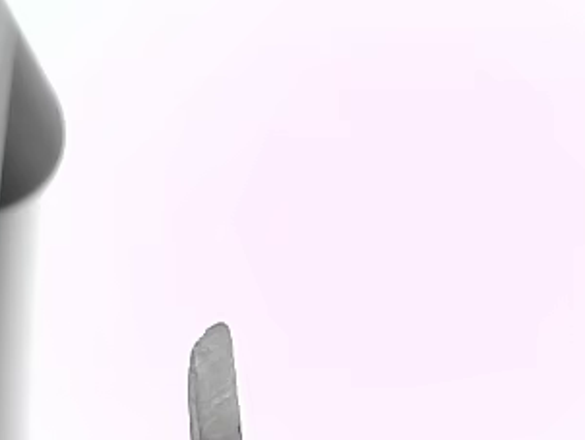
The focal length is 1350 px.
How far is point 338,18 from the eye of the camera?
326 mm

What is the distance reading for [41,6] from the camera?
34.3 cm

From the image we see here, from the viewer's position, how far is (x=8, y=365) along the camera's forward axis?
11.87 inches

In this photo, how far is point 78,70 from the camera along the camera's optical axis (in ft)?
1.09

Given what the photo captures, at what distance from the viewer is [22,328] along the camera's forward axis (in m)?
0.30

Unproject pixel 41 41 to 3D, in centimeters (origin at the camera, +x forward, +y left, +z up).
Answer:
(33.8, 6.6, 4.6)

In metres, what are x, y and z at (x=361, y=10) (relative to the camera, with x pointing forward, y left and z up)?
(0.326, -0.016, 0.051)

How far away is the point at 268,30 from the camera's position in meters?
0.33

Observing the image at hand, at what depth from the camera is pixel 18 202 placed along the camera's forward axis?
32.2 centimetres

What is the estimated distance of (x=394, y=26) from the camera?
0.32 meters

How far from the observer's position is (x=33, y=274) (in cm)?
31.0
